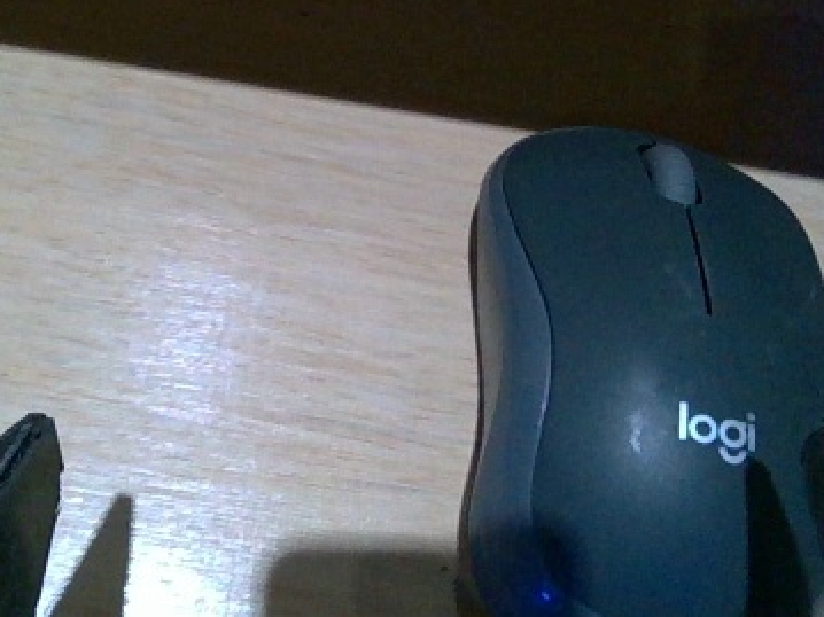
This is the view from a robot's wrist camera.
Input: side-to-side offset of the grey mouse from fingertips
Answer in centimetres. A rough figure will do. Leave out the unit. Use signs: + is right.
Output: 4
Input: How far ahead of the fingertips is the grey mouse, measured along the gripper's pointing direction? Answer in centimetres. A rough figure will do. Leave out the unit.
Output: 3
